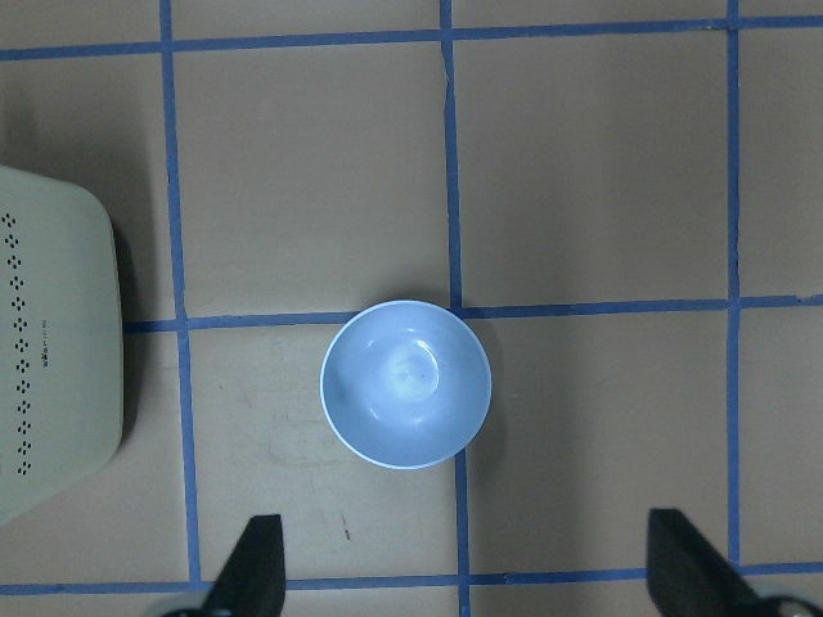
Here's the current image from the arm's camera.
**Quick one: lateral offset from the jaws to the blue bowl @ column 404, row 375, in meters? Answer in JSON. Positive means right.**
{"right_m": -0.025}

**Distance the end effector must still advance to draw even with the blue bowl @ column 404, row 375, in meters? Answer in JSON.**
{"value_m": 0.363}

